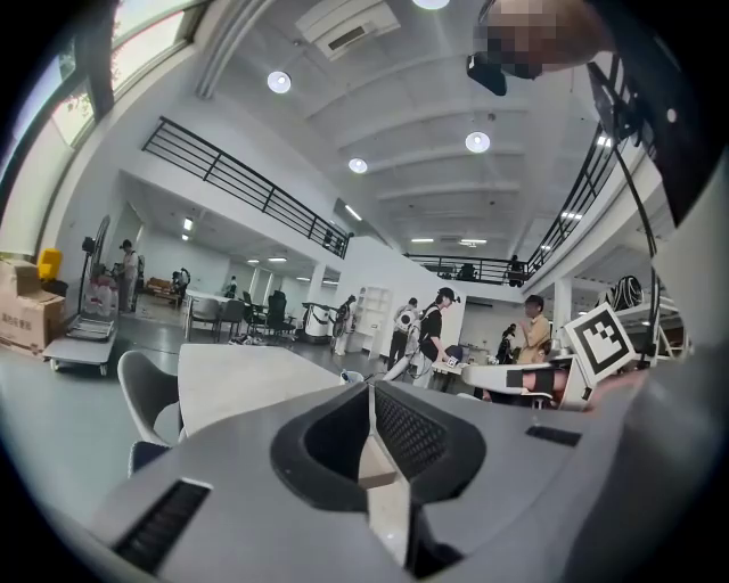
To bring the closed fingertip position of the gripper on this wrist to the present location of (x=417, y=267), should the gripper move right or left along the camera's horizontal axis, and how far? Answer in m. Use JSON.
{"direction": "right", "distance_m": 1.227}

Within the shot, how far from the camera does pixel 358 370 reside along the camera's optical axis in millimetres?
3022

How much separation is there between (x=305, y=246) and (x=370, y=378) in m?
3.610

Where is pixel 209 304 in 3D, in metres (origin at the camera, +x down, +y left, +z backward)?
(0.156, 2.442, -2.081)

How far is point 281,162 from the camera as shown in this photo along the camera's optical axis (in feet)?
11.282

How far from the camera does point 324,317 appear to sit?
4.276 metres

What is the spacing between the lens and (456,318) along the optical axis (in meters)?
3.616

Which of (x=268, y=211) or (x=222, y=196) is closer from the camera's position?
(x=222, y=196)

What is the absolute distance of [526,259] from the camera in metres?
5.903

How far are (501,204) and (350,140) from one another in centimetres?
548.2

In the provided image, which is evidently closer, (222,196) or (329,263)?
(222,196)

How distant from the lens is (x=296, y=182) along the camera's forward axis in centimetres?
392.8

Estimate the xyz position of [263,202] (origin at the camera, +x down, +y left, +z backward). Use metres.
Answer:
(-2.174, 2.450, -3.387)

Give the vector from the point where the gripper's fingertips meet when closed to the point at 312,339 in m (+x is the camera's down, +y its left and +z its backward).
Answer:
(1.061, 1.365, -3.909)

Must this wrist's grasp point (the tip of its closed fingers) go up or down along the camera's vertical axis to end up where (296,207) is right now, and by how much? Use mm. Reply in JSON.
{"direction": "up", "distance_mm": 2392}

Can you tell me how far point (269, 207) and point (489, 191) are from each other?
21.622 ft

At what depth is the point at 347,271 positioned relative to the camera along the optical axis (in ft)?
17.198

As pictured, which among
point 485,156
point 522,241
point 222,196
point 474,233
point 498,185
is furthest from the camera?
point 474,233

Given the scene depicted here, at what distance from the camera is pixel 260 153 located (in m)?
2.934

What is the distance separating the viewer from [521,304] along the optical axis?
4.365 m

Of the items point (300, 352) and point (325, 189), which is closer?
point (300, 352)

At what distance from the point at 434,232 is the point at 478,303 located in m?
4.053

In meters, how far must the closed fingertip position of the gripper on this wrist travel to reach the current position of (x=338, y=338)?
4.102

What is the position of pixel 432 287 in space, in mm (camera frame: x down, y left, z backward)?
(-166, -1528, -3951)

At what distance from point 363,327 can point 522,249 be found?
721.2 centimetres

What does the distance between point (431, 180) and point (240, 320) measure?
257.49 inches

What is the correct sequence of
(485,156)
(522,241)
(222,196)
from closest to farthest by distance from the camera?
(222,196), (485,156), (522,241)
